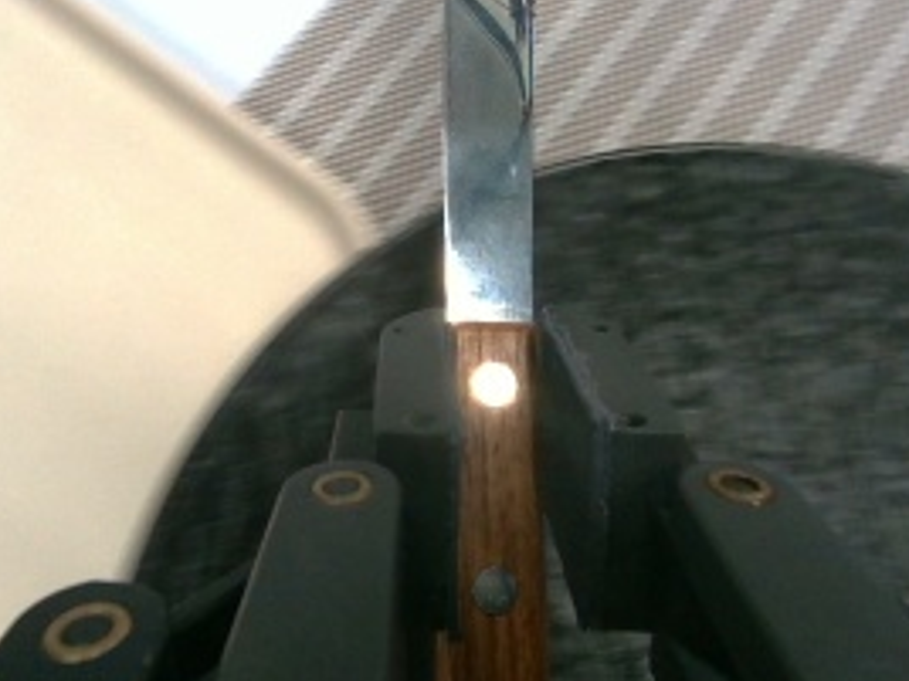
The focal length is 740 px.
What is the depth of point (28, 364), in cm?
16.1
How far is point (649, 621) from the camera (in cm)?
7.6
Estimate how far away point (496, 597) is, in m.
0.083
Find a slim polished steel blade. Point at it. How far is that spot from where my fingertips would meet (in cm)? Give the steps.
Where the fingertips would meet: at (484, 371), depth ≈ 11.2 cm
Slim polished steel blade: at (490, 218), depth ≈ 9.7 cm
Forward = object depth - fingertip depth = 9.7 - 11.2 = -1.5 cm
Right of the fingertips ≈ 0.0 cm
Down from the fingertips ≈ -2.1 cm
Straight-line distance = √(forward² + right² + down²) = √((-1.5)² + 0.0² + (-2.1)²) = 2.6 cm
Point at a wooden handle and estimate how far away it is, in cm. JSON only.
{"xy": [493, 658], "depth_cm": 8.0}
